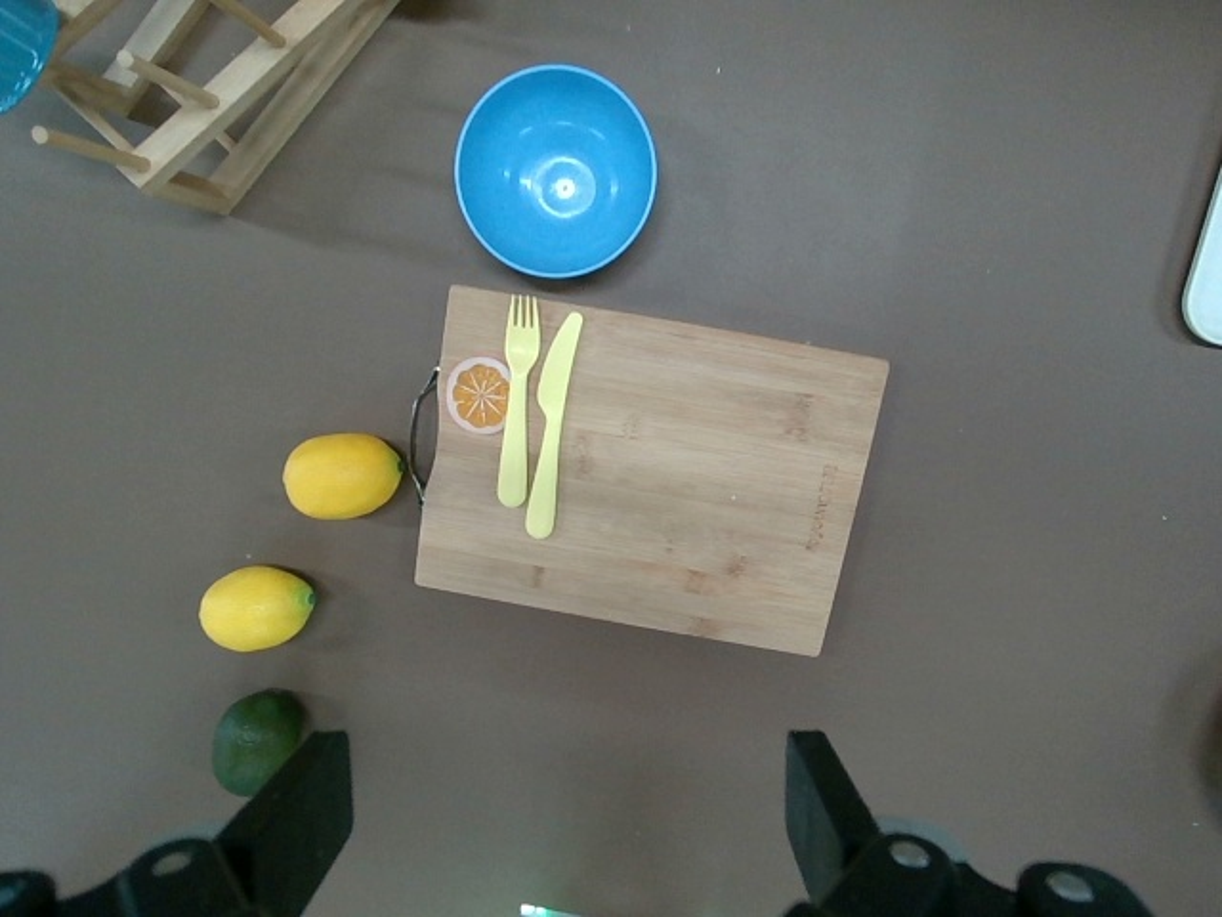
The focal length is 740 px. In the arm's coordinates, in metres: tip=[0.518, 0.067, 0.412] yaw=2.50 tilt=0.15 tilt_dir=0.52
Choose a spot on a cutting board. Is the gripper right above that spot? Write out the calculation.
Cutting board: pixel (715, 447)
Spot straight below the gripper: (635, 428)
Offset right in the picture ≈ 0.060 m
Offset up in the picture ≈ -0.015 m
Picture right, in the arm's axes = (cos(yaw), sin(yaw)) = (cos(2.50), sin(2.50)) = (-0.801, 0.598)
Picture up, in the arm's axes = (-sin(yaw), cos(yaw)) = (-0.598, -0.801)
Move = offset right * picture right + offset up * picture up = 0.060 * (-0.801, 0.598) + (-0.015) * (-0.598, -0.801) = (-0.039, 0.048) m
Goal = tip + move = (0.518, 0.067) + (-0.039, 0.048) = (0.479, 0.115) m
Length of the move = sqrt((-0.039)^2 + 0.048^2) = 0.062 m
Lined up (within 0.02 m)? 0.062 >= 0.02, so no
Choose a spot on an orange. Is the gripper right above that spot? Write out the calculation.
Orange: pixel (478, 390)
Spot straight below the gripper: (635, 428)
Offset right in the picture ≈ -0.118 m
Offset up in the picture ≈ 0.031 m
Picture right, in the arm's axes = (cos(yaw), sin(yaw)) = (cos(2.50), sin(2.50)) = (-0.801, 0.598)
Picture up, in the arm's axes = (-sin(yaw), cos(yaw)) = (-0.598, -0.801)
Move = offset right * picture right + offset up * picture up = -0.118 * (-0.801, 0.598) + 0.031 * (-0.598, -0.801) = (0.076, -0.095) m
Goal = tip + move = (0.518, 0.067) + (0.076, -0.095) = (0.594, -0.028) m
Length of the move = sqrt(0.076^2 + (-0.095)^2) = 0.122 m
Lined up (within 0.02 m)? 0.122 >= 0.02, so no
